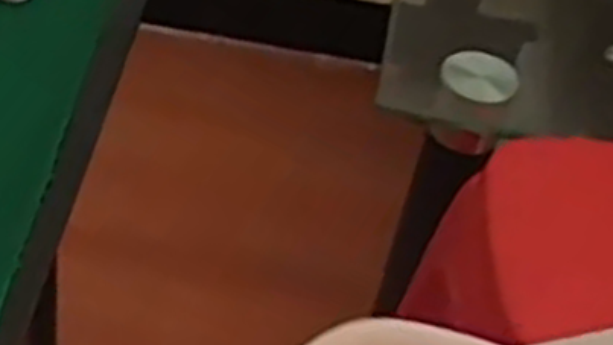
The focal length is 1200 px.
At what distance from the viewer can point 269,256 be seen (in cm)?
155.4

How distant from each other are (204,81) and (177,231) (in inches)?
9.16

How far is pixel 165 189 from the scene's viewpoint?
60.09 inches

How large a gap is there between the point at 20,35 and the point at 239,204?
902 millimetres

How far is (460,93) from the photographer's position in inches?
47.79

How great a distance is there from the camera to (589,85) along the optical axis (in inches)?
48.92

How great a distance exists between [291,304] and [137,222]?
22.1cm

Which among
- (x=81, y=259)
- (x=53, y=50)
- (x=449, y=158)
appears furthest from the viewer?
(x=81, y=259)

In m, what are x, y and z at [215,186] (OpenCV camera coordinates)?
(-0.118, 0.018, 1.551)

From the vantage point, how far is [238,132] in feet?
5.23

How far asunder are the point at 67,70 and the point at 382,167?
3.167ft

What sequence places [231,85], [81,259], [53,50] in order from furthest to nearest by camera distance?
[231,85], [81,259], [53,50]

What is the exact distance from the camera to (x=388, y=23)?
1.70 m

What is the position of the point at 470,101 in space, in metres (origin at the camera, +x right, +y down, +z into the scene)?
(0.160, -0.070, 1.192)

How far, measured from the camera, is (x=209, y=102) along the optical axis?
1612 millimetres

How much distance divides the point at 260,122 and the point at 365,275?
248 mm

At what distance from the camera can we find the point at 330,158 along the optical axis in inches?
63.39

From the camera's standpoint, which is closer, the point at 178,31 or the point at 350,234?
the point at 350,234

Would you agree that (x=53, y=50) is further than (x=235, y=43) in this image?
No

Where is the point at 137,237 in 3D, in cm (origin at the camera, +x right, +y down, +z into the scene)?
(-21.3, 8.3, 150.8)

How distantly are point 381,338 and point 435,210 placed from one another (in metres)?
0.86

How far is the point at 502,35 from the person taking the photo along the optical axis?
172.6cm

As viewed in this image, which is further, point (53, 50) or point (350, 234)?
point (350, 234)
